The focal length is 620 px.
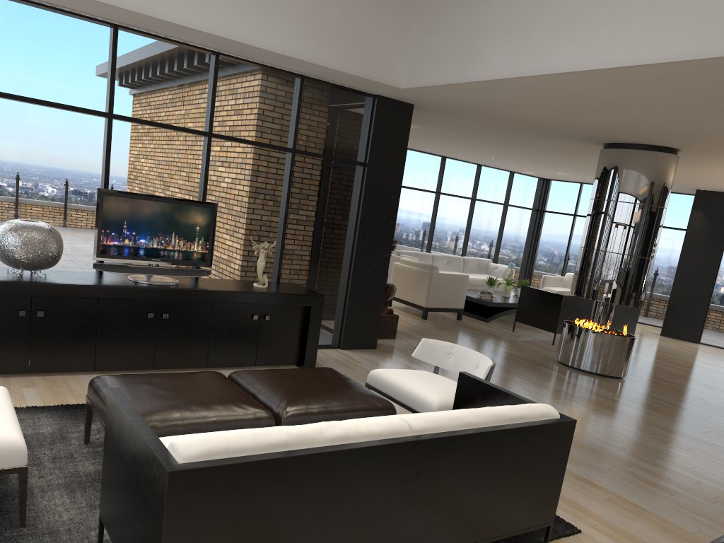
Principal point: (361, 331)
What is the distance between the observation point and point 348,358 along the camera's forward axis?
6.67m

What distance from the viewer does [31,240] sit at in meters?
4.49

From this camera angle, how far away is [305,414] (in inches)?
140

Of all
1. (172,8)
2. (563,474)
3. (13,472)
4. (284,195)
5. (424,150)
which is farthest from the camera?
(424,150)

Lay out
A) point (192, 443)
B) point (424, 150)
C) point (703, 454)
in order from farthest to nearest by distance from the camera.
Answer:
1. point (424, 150)
2. point (703, 454)
3. point (192, 443)

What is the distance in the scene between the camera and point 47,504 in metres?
2.99

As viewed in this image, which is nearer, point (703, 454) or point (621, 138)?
point (703, 454)

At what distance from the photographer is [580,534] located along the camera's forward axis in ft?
11.6

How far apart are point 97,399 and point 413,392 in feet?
6.62

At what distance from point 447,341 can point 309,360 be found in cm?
292

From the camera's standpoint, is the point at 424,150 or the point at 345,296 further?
the point at 424,150

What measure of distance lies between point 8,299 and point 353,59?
11.4 ft

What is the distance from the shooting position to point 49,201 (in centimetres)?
510

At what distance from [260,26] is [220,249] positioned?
201 centimetres

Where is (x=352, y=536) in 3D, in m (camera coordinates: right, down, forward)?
(-0.04, 0.80, 2.43)

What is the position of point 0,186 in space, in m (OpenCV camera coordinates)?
(-2.83, -1.13, 4.88)

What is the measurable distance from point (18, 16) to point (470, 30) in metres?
3.51

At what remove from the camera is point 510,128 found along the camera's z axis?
7385 millimetres

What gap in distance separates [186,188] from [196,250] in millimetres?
698

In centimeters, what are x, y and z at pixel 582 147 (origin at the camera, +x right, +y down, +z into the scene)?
(286, -238, 808)

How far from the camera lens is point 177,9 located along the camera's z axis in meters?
4.67

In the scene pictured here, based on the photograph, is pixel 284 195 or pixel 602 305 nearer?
pixel 284 195

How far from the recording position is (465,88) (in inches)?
216
